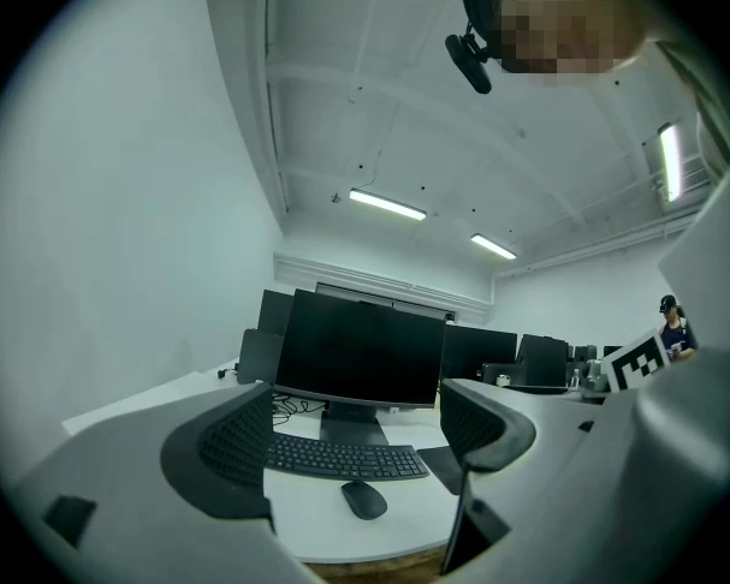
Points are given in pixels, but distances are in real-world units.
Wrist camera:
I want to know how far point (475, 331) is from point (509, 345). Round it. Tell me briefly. Around 0.3 meters, point to point.
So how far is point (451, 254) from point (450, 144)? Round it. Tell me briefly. About 2.8 meters, straight-line.
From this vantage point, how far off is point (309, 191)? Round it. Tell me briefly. Somewhere near 3.2 meters.
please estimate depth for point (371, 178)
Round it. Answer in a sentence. I'd estimate 2.7 meters.
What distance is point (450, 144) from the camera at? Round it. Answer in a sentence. Its depth is about 1.9 meters.
